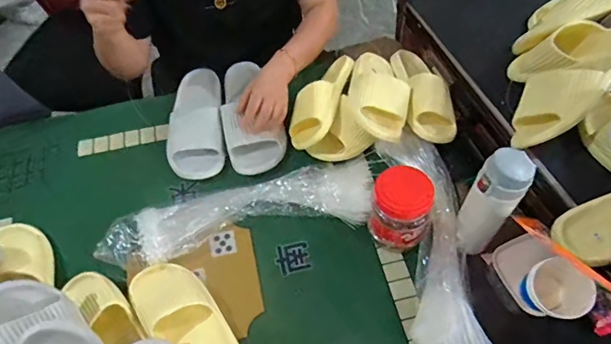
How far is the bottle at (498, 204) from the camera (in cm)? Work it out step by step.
Opposite edges: (524, 151), (462, 249)
Physical size ≈ 16.8 cm
Size in pixels = √((524 − 462)² + (249 − 151)²) = 116 px
Focal length ≈ 440 px
Distance from the camera = focal length × physical size ÷ size in pixels = 440 × 16.8 ÷ 116 = 63.7 cm
